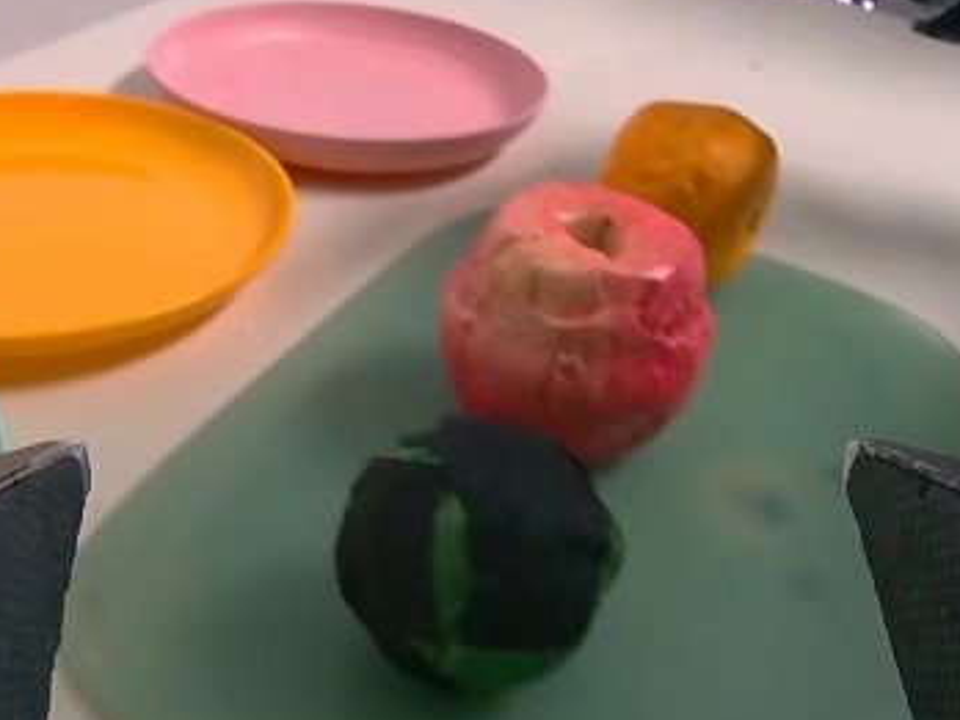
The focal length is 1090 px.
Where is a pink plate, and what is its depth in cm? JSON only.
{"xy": [351, 89], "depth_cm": 54.3}
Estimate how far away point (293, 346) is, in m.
0.356
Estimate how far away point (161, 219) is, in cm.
41.3
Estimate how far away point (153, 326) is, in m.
0.334
